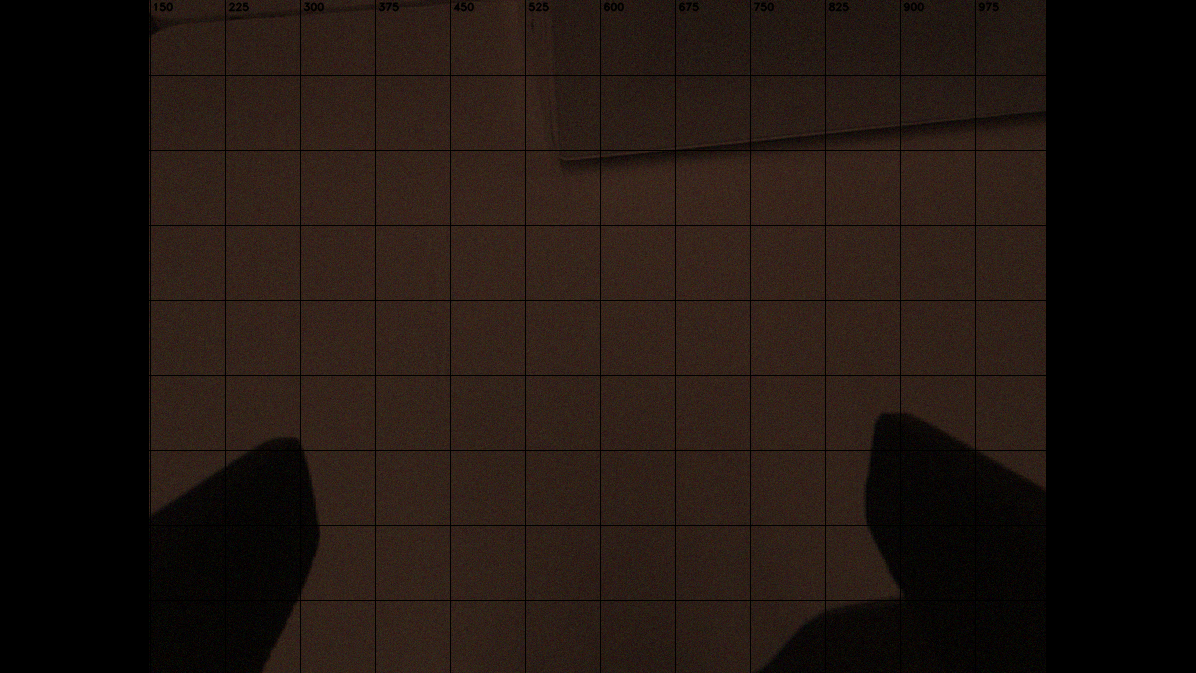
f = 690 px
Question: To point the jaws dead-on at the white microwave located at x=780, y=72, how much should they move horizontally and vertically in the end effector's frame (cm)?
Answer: right 13.5, up 5.3

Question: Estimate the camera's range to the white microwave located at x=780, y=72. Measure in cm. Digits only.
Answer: 48.6

